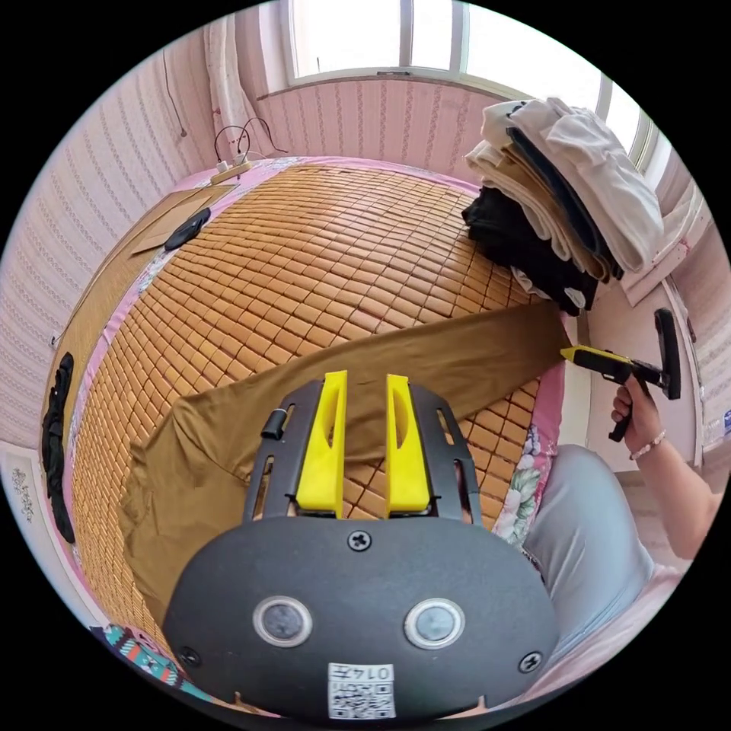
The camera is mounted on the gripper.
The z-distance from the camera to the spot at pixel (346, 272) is 12 inches.
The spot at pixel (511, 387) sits 9 inches from the camera.
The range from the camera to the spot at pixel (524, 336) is 10 inches.
